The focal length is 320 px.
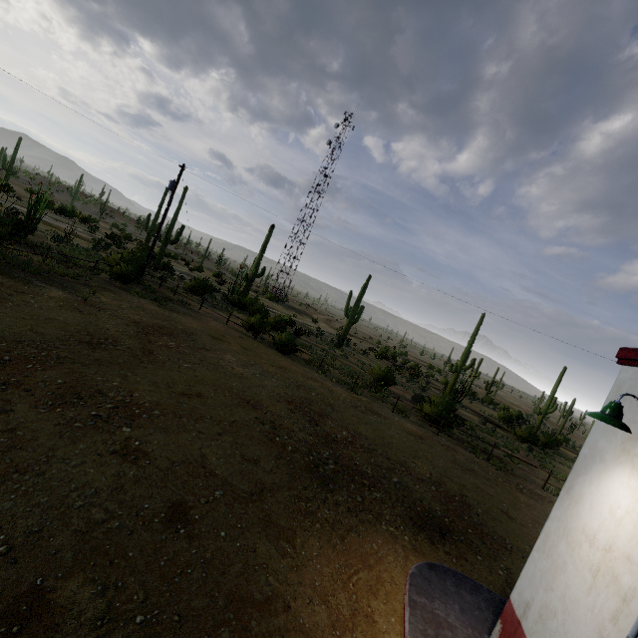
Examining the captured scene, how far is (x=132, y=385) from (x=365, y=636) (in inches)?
283

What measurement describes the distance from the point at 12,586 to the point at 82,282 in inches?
650

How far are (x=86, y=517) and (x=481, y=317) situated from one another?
37.1 m

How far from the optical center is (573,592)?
13.0 feet

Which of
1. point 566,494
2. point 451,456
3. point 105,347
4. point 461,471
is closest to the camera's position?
point 566,494

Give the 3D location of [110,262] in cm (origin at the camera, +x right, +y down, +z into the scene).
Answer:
(-1439, -388, 2198)

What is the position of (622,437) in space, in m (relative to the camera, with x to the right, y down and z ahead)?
(4.04, 1.57, 4.25)

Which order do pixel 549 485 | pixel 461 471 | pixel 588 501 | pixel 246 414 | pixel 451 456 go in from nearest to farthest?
1. pixel 588 501
2. pixel 246 414
3. pixel 461 471
4. pixel 451 456
5. pixel 549 485

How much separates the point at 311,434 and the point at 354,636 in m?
5.59

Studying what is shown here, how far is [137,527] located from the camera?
14.7ft

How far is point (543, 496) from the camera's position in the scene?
14.1 metres

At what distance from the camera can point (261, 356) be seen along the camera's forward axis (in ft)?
58.4

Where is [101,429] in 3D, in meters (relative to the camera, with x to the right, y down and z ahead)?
(-4.20, 2.12, 6.15)

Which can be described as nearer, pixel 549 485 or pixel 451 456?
pixel 451 456

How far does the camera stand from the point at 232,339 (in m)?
18.9

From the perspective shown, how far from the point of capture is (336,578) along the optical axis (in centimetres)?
503

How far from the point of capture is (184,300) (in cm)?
2434

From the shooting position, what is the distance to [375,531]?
6551 mm

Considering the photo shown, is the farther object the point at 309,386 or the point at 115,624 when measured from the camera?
the point at 309,386

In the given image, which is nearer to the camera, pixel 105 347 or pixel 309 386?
pixel 105 347

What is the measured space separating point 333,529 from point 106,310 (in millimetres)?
12750

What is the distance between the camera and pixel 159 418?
7254 millimetres

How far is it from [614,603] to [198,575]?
4799mm
